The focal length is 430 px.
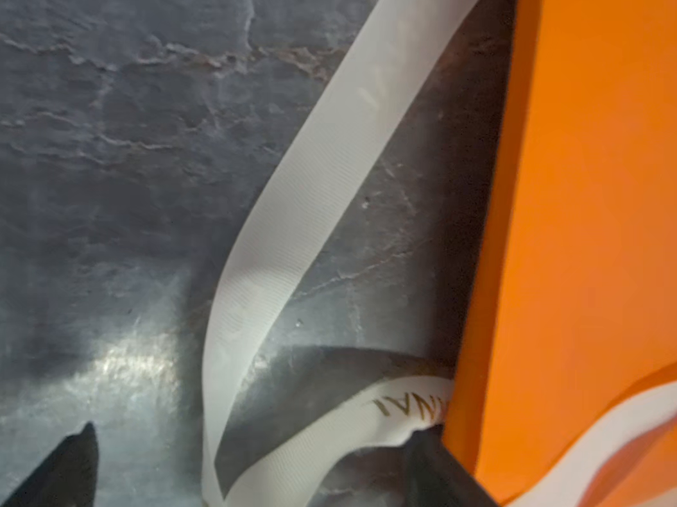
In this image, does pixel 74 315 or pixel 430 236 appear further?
pixel 430 236

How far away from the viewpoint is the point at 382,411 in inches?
5.90

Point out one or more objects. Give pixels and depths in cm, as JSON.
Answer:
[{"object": "slack ribbon", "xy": [335, 157], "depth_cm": 12.4}]

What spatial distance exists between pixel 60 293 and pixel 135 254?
0.020 m

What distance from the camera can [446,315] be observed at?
0.168 meters

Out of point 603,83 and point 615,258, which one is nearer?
point 603,83

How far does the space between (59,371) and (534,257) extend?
4.85 inches

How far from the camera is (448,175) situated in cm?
14.8

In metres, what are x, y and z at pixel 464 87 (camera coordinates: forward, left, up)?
(0.140, -0.036, 0.048)

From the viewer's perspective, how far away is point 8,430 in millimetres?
99

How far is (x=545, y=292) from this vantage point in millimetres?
129

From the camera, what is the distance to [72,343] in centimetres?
10.1

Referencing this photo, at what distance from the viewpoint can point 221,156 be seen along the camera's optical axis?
0.107 meters

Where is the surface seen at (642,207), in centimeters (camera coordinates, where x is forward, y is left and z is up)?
(13.6, -7.7, 1.2)

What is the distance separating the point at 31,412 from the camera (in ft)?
0.329

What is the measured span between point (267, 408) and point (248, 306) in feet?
0.114

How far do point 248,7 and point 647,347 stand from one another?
0.157m

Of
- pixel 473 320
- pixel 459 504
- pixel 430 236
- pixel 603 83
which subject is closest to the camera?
pixel 459 504
